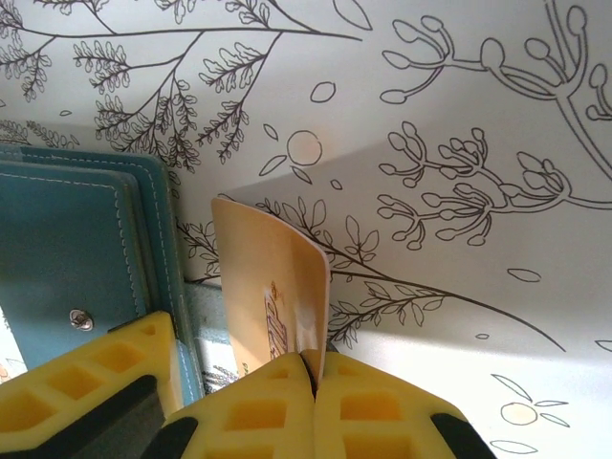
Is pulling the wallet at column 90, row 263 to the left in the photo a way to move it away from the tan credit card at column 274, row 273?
Yes
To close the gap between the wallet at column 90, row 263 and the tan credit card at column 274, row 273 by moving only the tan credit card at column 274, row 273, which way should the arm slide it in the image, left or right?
Left
